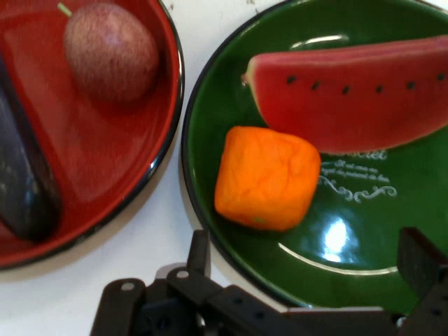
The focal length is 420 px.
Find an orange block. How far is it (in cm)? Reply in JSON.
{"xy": [266, 178], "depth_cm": 23.3}
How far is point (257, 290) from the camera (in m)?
0.270
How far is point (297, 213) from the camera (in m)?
0.236
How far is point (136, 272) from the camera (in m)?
0.278
